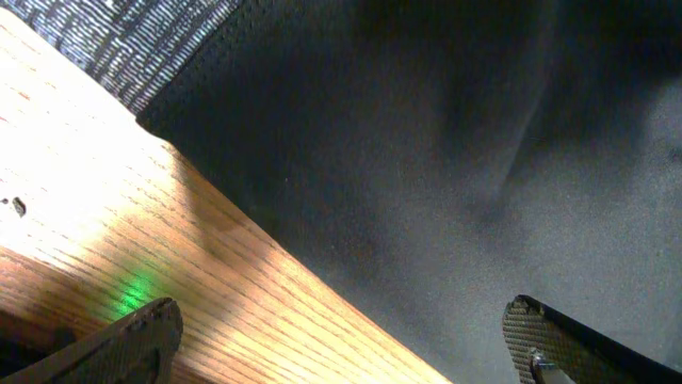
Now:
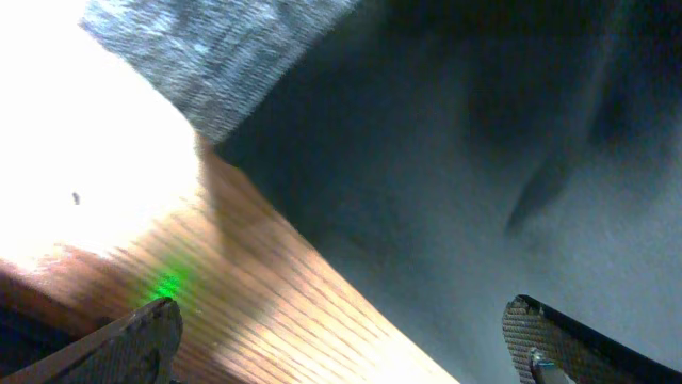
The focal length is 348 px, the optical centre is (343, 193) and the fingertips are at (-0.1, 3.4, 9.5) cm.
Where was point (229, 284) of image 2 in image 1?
[194, 287]
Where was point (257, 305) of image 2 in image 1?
[224, 307]
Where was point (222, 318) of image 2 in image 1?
[188, 321]
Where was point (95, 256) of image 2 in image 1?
[46, 265]
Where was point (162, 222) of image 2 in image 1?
[115, 226]
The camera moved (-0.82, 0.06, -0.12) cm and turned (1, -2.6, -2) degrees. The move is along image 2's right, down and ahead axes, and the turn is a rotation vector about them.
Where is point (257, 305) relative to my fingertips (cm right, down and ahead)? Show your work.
In image 1: (224, 307)
Lens distortion: small
With the camera's turn undone = (224, 307) rotated by (-1, 2.6, 2) degrees = (237, 308)
Parallax in x = 237 - 257 = -20 px
Pixels from centre = 237 - 343 = -106 px
Depth = (focal length * move right - pixels from centre * move ahead) / parallax = (348 * (-0.82) - (-106) * (-0.12)) / (-20) = (-285.36 - 12.72) / (-20) = -298.08 / (-20) = 14.9 cm
Right of the camera = (x - centre x) * depth / focal length = (257 - 343) * 14.9 / 348 = -3.7 cm
Down from the camera = (y - centre y) * depth / focal length = (305 - 193) * 14.9 / 348 = 4.8 cm
Offset = (right, down, depth) - fingertips = (-3.7, 4.8, 14.9) - (-0.1, 3.4, 9.5) = (-3.6, 1.4, 5.4) cm
Between the fingers? no
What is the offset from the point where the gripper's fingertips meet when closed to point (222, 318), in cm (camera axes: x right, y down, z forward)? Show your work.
In image 1: (188, 321)
Lens distortion: small
With the camera's turn undone = (188, 321) rotated by (-1, 2.6, 2) degrees = (201, 320)
Parallax in x = 201 - 222 = -21 px
Pixels from centre = 201 - 343 = -142 px
Depth = (focal length * move right - pixels from centre * move ahead) / parallax = (348 * (-0.82) - (-142) * (-0.12)) / (-21) = (-285.36 - 17.04) / (-21) = -302.4 / (-21) = 14.4 cm
Right of the camera = (x - centre x) * depth / focal length = (222 - 343) * 14.4 / 348 = -5.0 cm
Down from the camera = (y - centre y) * depth / focal length = (318 - 193) * 14.4 / 348 = 5.2 cm
Offset = (right, down, depth) - fingertips = (-5.0, 5.2, 14.4) - (-0.1, 3.4, 9.5) = (-4.9, 1.8, 4.9) cm
Between the fingers? no
